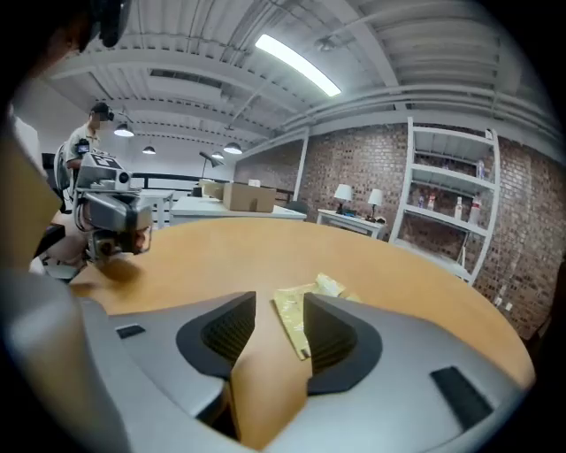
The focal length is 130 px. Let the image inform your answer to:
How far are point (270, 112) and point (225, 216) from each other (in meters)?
3.500

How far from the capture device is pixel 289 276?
0.217 meters

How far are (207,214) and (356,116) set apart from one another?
281.9 cm

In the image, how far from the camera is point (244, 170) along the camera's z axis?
521.1cm

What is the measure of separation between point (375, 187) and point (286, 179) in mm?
2175

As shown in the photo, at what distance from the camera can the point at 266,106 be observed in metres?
2.472

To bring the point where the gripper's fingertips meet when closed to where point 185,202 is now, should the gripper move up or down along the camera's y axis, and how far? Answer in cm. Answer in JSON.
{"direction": "up", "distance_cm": 18.9}

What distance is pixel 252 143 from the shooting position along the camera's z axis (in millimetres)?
4714

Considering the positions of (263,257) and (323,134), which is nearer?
(263,257)

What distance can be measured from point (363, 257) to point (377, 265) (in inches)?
1.80

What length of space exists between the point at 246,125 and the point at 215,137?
1.794 meters

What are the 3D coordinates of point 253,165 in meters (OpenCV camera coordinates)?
(-1.016, -2.345, 4.789)

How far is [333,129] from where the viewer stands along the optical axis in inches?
86.14

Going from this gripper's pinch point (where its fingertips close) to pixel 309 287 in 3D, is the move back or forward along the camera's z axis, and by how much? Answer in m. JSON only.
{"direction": "forward", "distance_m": 0.068}

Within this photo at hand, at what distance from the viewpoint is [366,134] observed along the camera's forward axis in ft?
5.588

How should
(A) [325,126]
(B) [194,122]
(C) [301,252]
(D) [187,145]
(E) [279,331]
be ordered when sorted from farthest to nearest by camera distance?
(D) [187,145] > (B) [194,122] > (A) [325,126] > (C) [301,252] > (E) [279,331]

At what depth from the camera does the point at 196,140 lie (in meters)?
4.179

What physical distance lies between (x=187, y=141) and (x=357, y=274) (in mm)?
6254

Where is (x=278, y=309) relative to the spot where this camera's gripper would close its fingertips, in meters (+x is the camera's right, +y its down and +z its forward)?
(0.005, 0.037, 0.025)

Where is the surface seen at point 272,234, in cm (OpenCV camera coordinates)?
(-2.3, 2.5, 42.3)

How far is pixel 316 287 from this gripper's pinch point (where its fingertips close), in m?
0.097

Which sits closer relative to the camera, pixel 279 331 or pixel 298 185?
pixel 279 331

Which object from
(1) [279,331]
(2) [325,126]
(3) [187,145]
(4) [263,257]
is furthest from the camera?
(3) [187,145]

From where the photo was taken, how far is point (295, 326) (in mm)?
113

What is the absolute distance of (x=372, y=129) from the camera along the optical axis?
160.9cm

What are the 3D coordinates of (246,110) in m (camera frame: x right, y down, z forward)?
(-0.842, -2.912, 2.669)
